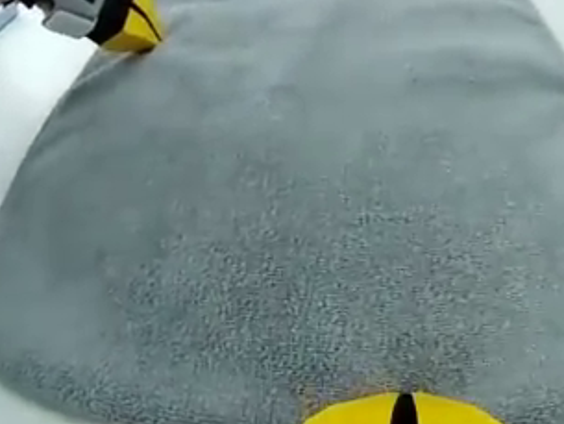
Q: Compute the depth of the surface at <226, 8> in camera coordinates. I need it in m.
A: 0.273 m
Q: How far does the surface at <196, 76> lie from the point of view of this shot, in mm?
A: 226 mm
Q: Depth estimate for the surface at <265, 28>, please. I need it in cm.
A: 24.4 cm
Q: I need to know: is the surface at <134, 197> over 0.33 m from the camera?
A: no
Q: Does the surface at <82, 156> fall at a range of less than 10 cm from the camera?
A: no
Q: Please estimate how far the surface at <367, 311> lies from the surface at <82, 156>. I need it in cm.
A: 18.6 cm
